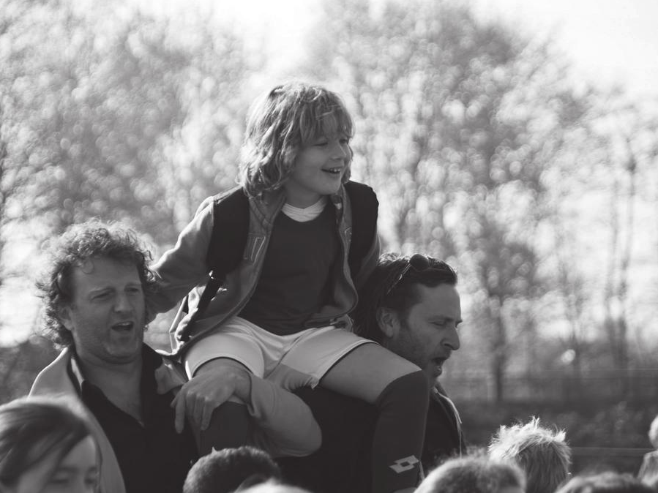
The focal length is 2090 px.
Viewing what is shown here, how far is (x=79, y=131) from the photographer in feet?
132

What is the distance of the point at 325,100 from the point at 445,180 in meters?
46.4

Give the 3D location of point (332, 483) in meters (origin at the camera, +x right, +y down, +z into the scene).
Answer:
(0.01, 0.87, 7.68)

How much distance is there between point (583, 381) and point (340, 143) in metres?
41.6

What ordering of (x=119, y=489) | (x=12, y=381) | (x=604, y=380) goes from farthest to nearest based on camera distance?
1. (x=604, y=380)
2. (x=12, y=381)
3. (x=119, y=489)

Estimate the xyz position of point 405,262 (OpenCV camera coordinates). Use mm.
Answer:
(312, 67, 8510)

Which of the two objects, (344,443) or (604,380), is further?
(604,380)

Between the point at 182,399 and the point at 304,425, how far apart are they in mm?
529

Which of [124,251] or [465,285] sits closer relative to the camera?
[124,251]

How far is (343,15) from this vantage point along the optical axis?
5435cm

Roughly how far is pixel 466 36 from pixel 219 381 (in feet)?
152

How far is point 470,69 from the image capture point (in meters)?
53.1

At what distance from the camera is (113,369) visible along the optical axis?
24.7ft

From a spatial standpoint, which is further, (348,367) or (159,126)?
(159,126)

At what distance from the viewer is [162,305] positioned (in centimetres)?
788

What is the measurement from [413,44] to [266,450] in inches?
1832

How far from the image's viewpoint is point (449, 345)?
8.36 metres

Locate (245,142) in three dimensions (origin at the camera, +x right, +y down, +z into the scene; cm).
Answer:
(-33, -41, 830)

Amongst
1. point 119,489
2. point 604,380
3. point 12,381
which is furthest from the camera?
point 604,380

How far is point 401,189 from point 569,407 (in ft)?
29.3

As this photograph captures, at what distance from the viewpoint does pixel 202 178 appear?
49796 mm

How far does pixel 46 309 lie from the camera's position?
7.79 meters

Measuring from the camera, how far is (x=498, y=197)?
5446 centimetres
